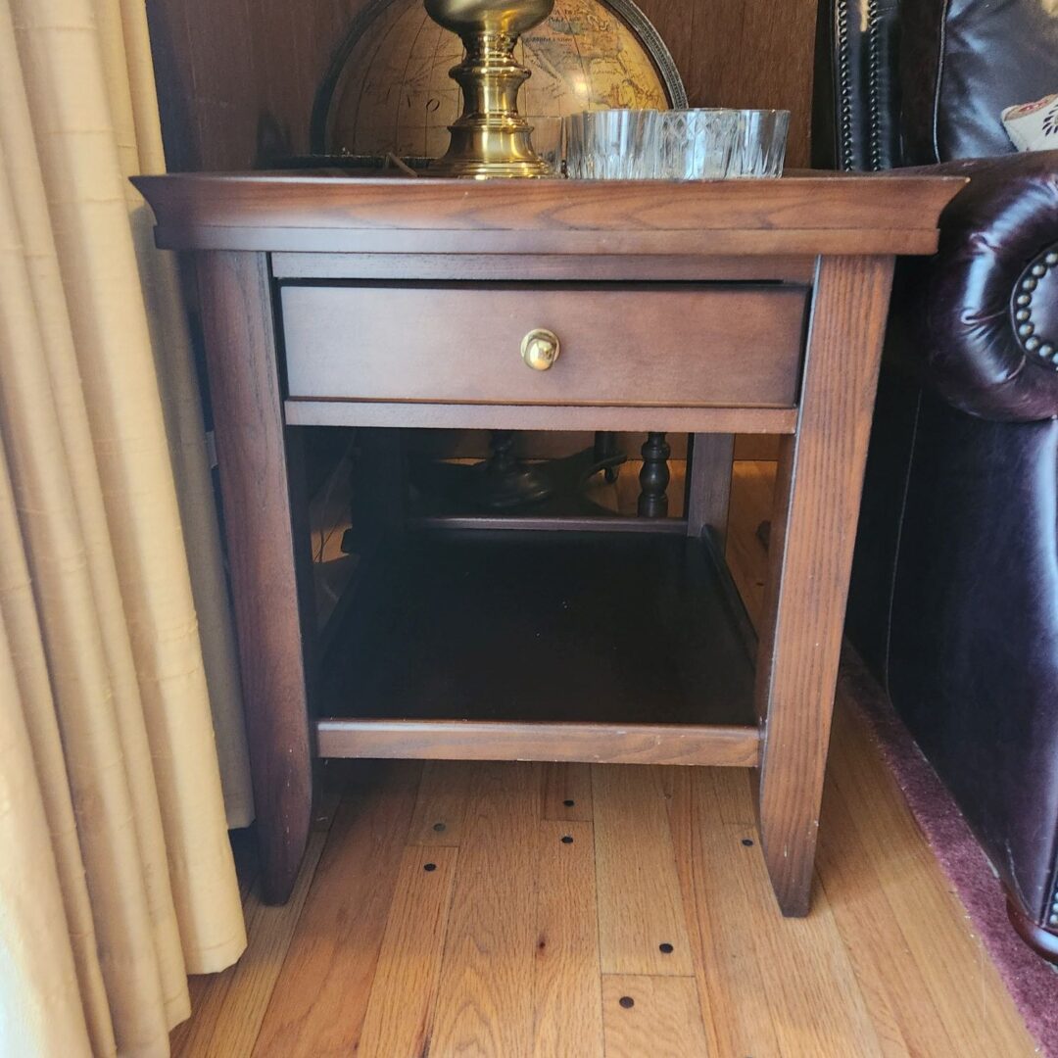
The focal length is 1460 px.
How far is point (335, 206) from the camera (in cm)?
100.5
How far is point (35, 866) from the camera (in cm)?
91.1
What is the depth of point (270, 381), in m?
1.064
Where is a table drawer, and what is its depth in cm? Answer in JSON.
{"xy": [582, 321], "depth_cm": 104.8}
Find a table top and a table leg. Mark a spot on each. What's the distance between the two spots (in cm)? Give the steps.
Table top: pixel (545, 216), depth ≈ 100.4 cm
Table leg: pixel (815, 558), depth ≈ 109.8 cm
Offset in the image plane ≈ 31.3 cm
Depth offset = 109.8 − 100.4 = 9.4 cm
Total distance = √(offset in the image plane² + depth offset²) = √(31.3² + 9.4²) = 32.7 cm
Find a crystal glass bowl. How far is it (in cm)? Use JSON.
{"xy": [675, 144], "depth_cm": 112.4}
